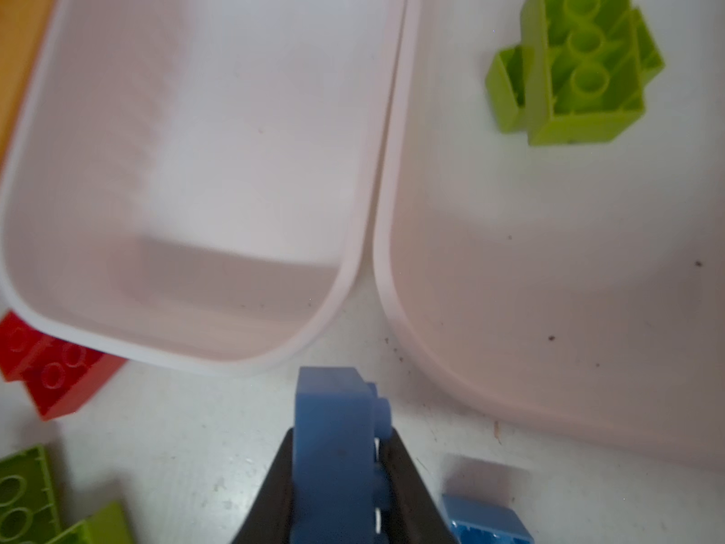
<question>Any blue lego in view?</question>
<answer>Yes</answer>
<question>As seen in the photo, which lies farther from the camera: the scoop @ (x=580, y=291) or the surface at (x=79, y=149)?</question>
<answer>Not in this picture</answer>
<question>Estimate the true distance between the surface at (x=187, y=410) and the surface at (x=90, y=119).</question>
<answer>156 mm</answer>
